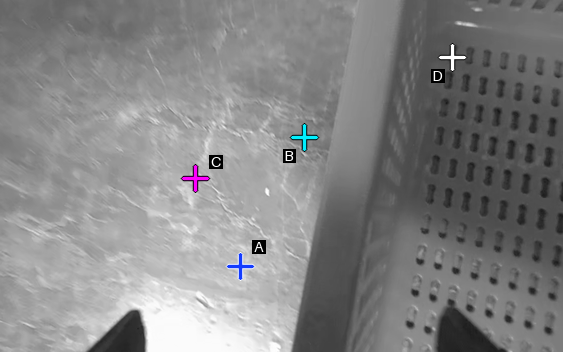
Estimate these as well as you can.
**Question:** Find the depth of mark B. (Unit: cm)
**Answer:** 20.2

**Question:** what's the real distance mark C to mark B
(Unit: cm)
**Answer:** 7.2

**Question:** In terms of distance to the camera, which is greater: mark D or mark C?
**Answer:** mark C

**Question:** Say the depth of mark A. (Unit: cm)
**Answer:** 20.6

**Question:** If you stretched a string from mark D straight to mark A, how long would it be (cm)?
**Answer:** 16.6

